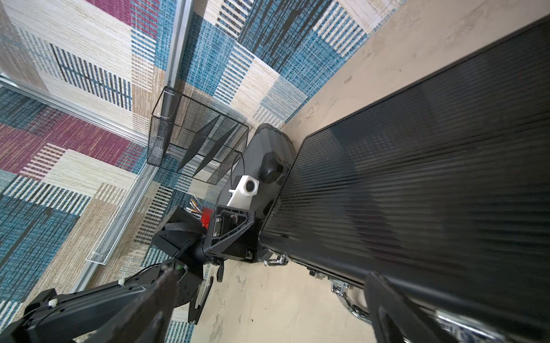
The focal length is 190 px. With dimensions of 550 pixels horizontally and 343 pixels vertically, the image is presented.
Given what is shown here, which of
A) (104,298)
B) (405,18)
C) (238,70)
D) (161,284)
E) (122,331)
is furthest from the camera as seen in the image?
(238,70)

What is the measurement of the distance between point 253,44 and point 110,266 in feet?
2.845

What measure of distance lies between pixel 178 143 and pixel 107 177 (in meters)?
0.305

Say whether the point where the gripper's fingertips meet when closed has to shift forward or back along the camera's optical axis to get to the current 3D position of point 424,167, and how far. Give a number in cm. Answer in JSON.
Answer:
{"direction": "forward", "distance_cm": 8.3}

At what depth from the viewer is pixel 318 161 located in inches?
13.02

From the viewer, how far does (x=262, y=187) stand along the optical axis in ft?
1.368

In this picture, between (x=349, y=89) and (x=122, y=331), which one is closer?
(x=122, y=331)

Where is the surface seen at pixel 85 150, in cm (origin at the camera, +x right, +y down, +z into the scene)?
(-76.8, -7.5, 79.5)

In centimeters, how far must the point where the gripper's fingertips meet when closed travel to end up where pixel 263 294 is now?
38.1

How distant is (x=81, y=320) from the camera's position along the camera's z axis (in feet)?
0.989

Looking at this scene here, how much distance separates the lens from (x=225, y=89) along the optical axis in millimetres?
655

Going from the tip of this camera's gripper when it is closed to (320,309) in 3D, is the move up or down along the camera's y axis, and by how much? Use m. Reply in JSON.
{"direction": "down", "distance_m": 0.142}

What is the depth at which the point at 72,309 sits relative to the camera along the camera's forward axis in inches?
11.62

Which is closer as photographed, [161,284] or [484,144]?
[161,284]

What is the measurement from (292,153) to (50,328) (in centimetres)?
51.4

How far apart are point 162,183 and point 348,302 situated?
91.1cm

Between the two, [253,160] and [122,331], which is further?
[253,160]

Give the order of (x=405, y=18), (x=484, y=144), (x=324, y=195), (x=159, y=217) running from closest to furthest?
(x=484, y=144) → (x=324, y=195) → (x=405, y=18) → (x=159, y=217)

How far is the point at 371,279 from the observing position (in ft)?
0.296

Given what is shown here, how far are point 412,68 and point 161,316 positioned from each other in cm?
40.1

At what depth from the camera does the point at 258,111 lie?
0.702m

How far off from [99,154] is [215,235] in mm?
845

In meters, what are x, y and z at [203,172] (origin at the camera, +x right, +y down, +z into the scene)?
(-0.357, 0.010, 1.005)

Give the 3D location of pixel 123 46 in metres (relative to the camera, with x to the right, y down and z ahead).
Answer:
(-0.435, -0.338, 0.566)

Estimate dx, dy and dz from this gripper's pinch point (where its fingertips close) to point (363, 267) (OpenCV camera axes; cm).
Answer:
(8.6, 3.5, 8.7)

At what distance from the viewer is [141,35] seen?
535 mm

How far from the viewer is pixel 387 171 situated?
20.6 cm
